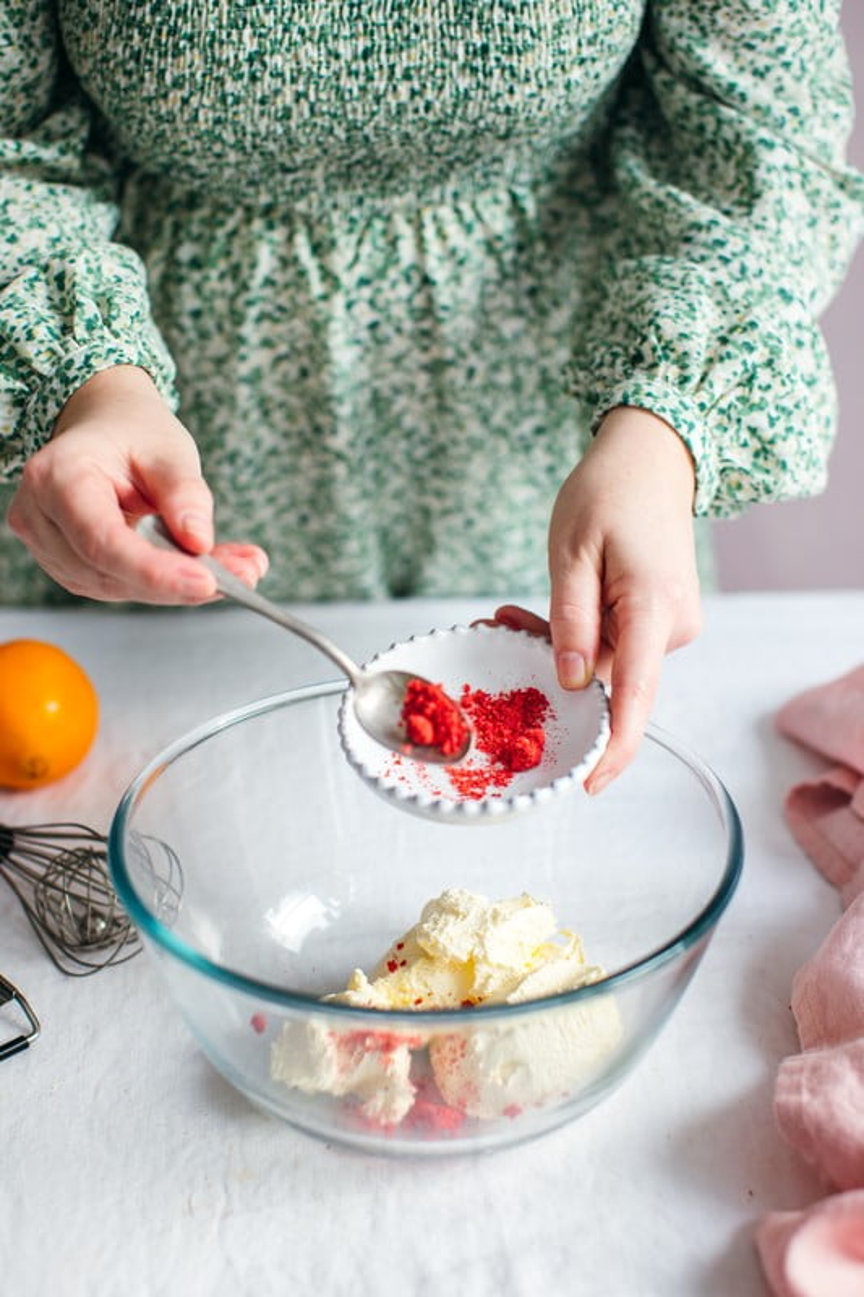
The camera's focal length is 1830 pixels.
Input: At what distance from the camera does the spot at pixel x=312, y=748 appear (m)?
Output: Roughly 0.710 m.
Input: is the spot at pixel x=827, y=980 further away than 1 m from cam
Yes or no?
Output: No.
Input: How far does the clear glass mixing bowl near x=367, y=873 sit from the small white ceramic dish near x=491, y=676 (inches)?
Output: Roughly 3.6 in.
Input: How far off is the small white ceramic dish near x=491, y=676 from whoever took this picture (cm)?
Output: Roughly 67.3 cm.
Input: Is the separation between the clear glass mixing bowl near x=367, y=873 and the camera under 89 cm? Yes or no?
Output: Yes.
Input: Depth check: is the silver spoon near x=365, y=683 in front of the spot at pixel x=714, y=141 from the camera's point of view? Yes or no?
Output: Yes.
